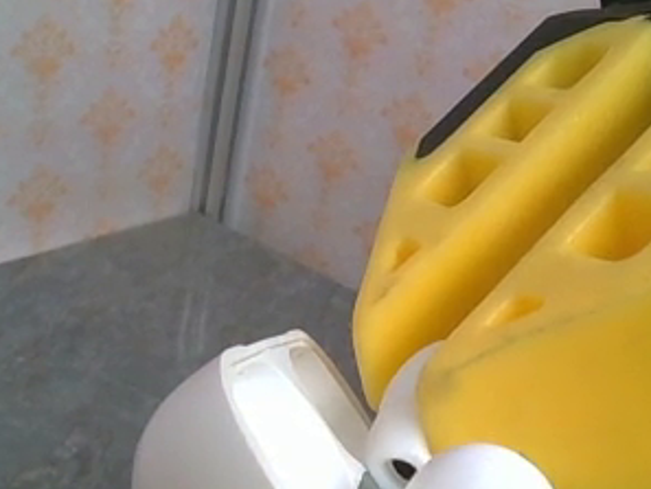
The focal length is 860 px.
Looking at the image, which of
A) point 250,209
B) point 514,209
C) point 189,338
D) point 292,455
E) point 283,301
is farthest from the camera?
point 250,209

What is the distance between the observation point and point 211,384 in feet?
0.21

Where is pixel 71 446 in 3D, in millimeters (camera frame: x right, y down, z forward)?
(-156, 126, 553)

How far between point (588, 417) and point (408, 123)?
2.447 ft

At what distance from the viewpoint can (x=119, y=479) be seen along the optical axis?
532 mm

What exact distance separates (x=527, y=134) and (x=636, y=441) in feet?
0.17

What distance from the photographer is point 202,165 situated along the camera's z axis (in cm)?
93.7

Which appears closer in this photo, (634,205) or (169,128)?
(634,205)

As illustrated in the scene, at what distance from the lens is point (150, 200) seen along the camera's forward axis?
90.5cm

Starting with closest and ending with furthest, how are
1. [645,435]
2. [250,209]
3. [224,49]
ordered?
[645,435] → [224,49] → [250,209]

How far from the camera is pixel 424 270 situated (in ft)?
0.35

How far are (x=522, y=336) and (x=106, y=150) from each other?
78.5cm

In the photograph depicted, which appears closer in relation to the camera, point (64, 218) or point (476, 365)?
point (476, 365)

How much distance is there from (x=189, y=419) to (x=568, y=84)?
8.5 centimetres

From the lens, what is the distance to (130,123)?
846 millimetres

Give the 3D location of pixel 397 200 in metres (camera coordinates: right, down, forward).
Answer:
(0.010, -0.006, 0.122)

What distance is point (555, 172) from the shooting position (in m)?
0.11

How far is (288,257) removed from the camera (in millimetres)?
864

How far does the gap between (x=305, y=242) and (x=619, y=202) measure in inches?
32.51

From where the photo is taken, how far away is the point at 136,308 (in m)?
0.72

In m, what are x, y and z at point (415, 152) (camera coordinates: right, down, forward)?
(0.014, -0.014, 0.131)

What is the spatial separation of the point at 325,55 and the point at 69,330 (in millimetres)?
359

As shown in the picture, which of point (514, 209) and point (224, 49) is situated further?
point (224, 49)
